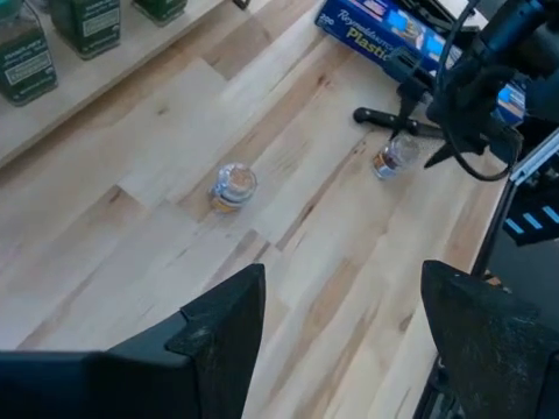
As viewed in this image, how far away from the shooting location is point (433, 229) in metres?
0.50

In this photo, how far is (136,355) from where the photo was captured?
59mm

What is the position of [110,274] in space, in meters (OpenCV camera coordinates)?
(-0.155, 0.059, 0.356)

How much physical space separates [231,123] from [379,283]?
25.8 centimetres

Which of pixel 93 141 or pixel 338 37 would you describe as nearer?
pixel 93 141

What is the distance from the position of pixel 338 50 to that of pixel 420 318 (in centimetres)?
38.4

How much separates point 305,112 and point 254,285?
0.42 metres

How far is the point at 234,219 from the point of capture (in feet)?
1.35

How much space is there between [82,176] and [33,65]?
0.11m

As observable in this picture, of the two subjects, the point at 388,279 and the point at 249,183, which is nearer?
the point at 249,183

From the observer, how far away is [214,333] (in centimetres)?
6.7

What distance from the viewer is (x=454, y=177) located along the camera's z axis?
545 mm

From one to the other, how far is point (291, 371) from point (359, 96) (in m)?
0.37

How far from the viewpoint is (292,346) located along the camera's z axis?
15.45 inches

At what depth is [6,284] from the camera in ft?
1.07

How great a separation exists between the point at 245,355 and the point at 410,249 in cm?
43.3

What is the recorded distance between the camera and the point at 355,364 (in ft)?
1.34

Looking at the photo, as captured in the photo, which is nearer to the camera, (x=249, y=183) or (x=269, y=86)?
(x=249, y=183)

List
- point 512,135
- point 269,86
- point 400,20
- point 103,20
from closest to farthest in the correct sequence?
1. point 103,20
2. point 512,135
3. point 269,86
4. point 400,20

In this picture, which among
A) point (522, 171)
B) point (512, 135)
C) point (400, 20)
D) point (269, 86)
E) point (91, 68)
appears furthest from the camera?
point (522, 171)

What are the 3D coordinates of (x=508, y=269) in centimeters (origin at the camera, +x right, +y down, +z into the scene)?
(97.7, 25.6, 153.5)

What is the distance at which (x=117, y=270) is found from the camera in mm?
359

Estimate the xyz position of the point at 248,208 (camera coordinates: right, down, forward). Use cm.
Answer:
(-3.3, -0.1, 42.1)
